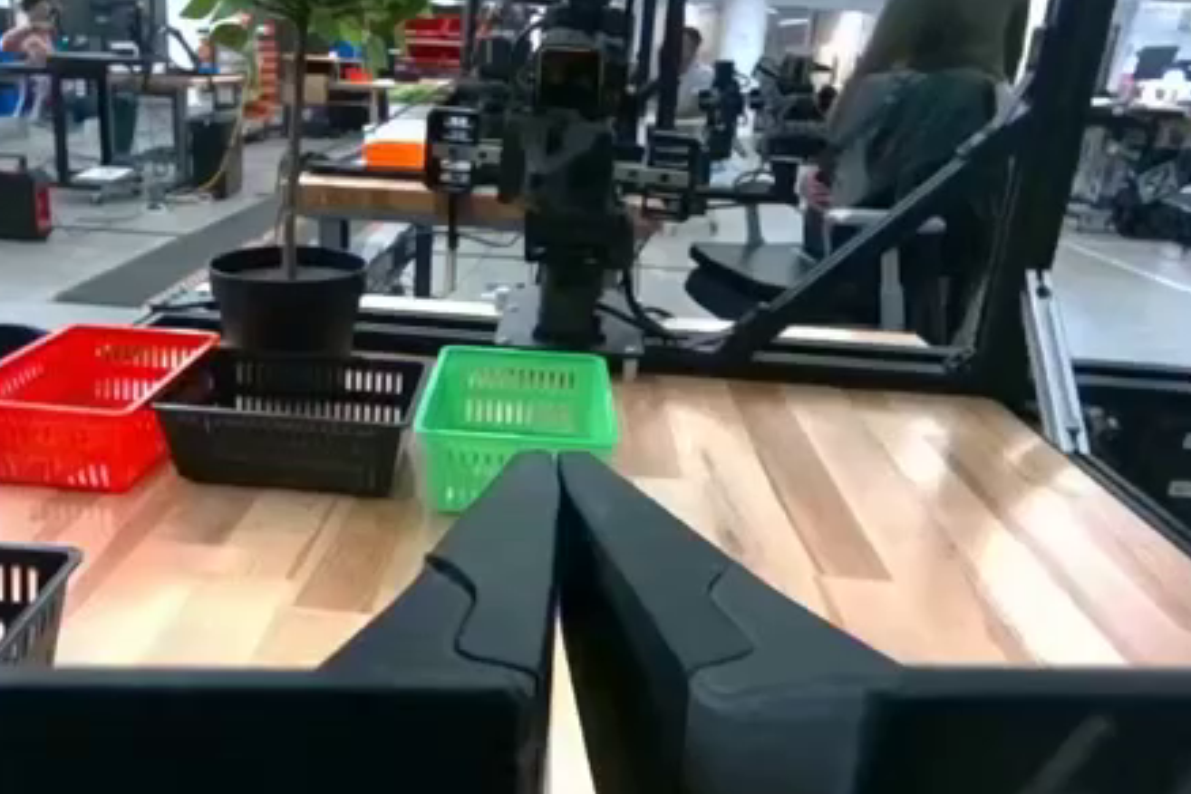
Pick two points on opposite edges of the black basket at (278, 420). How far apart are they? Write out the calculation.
True size ≈ 14.9 cm
Edges: (155, 411), (402, 428)
Size in the image = √((402 − 155)² + (428 − 411)²) = 248 px
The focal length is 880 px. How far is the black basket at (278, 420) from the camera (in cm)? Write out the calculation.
Depth = focal length × true size ÷ size in the image = 880 × 14.9 ÷ 248 = 52.9 cm
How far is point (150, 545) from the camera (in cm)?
48.3
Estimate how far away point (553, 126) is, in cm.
62.7
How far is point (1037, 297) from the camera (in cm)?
73.7
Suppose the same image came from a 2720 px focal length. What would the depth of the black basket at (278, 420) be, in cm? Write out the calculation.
Depth = focal length × true size ÷ size in the image = 2720 × 14.9 ÷ 248 = 163.4 cm
